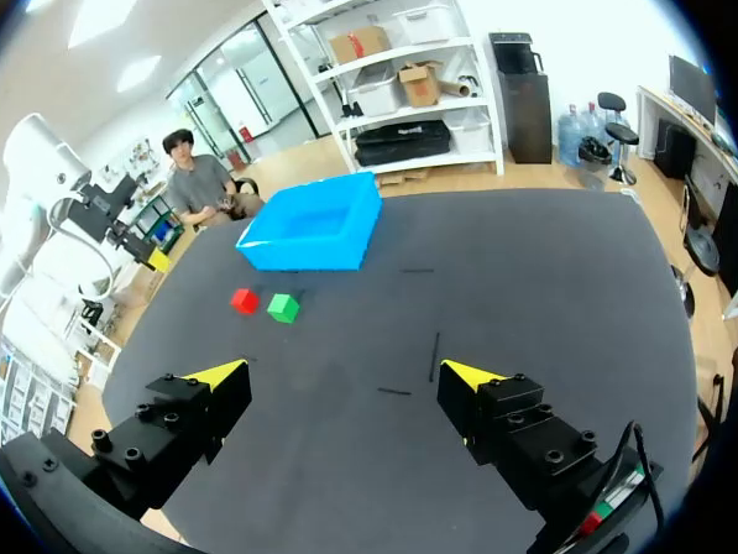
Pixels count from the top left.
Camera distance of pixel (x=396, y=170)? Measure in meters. It's 1.779 m away.
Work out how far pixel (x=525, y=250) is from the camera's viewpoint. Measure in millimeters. I'd estimate 308 mm.
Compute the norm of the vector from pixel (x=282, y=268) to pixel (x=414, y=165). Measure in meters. Best guess: 1.564 m.
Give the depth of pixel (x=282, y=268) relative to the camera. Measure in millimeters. It's roughly 440 mm from the lens.
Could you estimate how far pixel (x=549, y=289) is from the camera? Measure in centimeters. It's roughly 26.1 cm from the lens.
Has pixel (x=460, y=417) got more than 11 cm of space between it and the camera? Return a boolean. False
